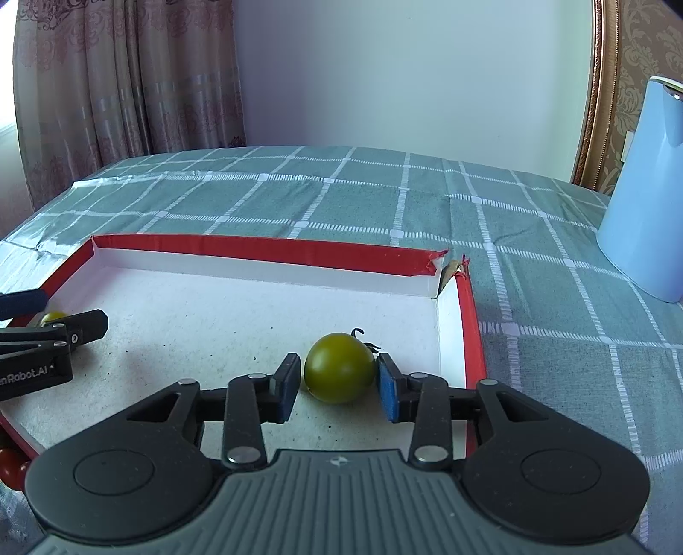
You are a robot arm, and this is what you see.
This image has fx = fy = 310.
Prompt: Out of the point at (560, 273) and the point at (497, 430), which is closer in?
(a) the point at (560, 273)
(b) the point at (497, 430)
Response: (b)

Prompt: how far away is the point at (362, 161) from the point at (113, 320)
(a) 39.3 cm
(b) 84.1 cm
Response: (a)

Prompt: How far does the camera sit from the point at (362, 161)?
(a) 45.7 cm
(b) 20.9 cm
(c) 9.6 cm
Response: (a)

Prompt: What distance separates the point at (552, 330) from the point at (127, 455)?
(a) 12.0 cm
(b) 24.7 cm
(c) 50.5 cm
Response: (b)

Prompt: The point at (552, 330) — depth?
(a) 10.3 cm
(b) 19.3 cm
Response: (b)

